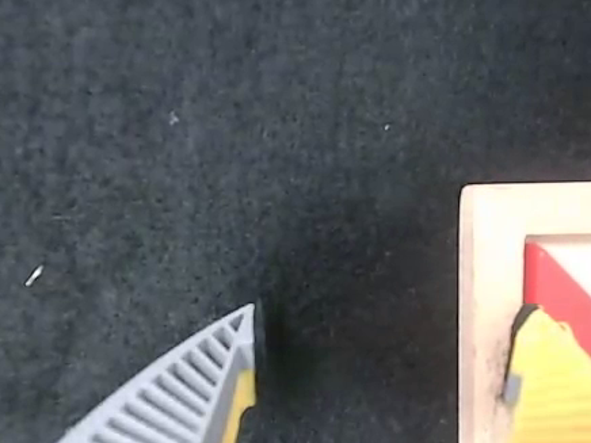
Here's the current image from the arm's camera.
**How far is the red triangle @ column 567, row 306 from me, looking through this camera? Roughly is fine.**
117 mm

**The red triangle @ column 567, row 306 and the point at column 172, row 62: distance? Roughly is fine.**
88 mm

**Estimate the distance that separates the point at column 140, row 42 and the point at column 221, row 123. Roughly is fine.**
21 mm

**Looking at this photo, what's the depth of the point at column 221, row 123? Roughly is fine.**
120 mm

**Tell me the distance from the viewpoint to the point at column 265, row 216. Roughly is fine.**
122 mm

